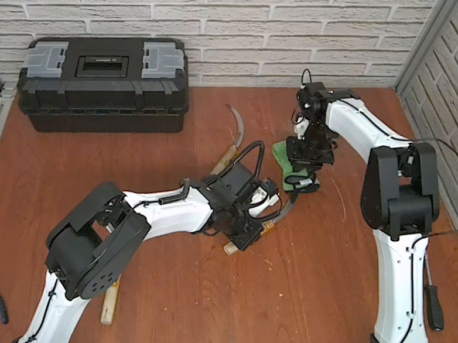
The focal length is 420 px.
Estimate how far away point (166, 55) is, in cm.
105.8
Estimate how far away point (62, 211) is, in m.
0.990
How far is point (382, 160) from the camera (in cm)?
61.5
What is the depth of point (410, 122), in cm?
120.6
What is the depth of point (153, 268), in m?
0.900
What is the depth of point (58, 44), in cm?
108.6
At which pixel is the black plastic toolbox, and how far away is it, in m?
(67, 83), 0.997 m
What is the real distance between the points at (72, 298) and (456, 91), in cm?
99.8
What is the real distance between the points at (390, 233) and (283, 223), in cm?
35.6
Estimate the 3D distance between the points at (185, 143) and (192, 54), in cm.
26.0
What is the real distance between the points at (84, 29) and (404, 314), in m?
0.940
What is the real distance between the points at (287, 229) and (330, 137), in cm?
23.4
